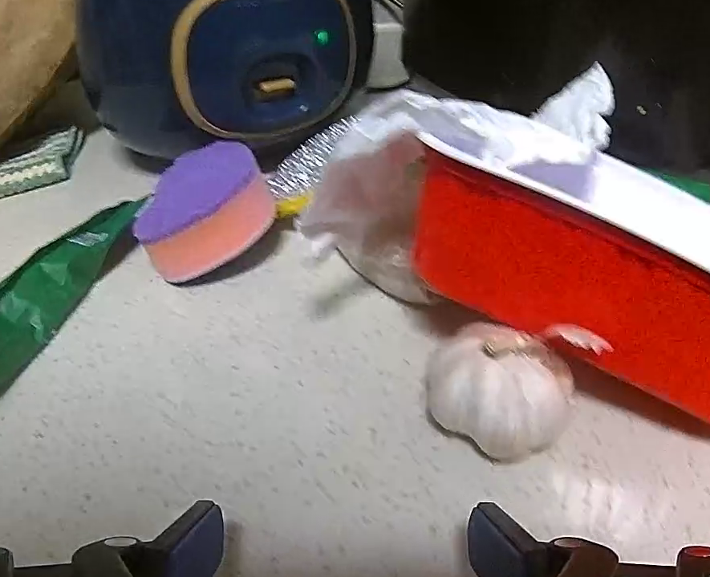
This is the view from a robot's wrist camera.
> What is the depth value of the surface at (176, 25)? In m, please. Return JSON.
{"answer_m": 0.312}
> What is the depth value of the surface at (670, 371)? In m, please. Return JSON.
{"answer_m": 0.182}
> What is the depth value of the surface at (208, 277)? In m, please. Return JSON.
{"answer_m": 0.300}
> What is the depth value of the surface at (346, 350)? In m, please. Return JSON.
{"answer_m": 0.251}
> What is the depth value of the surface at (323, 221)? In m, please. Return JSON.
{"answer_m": 0.222}
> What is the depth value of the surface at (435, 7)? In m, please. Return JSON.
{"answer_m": 0.412}
